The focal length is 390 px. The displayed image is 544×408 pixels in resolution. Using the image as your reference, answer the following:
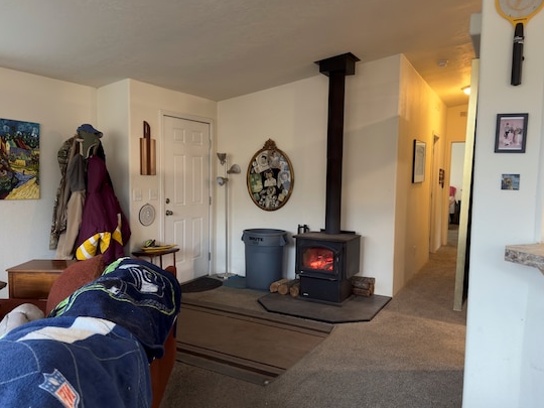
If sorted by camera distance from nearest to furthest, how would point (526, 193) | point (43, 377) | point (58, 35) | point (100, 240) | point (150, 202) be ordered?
point (43, 377) → point (526, 193) → point (58, 35) → point (100, 240) → point (150, 202)

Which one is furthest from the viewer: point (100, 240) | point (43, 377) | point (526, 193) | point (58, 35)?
point (100, 240)

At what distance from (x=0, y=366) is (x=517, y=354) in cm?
185

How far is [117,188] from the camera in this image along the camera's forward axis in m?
4.14

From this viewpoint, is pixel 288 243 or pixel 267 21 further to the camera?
pixel 288 243

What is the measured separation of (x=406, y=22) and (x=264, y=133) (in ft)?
6.91

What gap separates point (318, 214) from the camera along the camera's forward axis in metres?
4.59

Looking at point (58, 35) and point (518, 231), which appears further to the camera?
point (58, 35)

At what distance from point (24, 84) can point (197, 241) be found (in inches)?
100

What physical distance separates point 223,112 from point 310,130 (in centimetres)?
133

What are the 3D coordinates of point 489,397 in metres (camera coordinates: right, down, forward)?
(0.96, 0.85, 1.73)

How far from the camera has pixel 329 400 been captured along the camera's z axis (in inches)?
89.1

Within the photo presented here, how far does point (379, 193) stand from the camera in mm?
4236

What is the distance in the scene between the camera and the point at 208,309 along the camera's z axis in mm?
3818

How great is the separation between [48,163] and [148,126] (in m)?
1.06

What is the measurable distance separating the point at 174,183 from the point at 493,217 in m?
3.59

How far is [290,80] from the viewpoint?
181 inches

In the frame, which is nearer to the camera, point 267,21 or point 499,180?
point 499,180

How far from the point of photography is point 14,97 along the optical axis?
346cm

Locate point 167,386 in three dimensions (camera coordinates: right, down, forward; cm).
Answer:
(-66, 114, 240)

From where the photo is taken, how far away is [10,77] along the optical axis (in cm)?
343

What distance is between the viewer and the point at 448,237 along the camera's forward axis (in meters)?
8.75

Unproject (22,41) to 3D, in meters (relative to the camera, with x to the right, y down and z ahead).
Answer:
(-1.89, -1.23, 2.89)
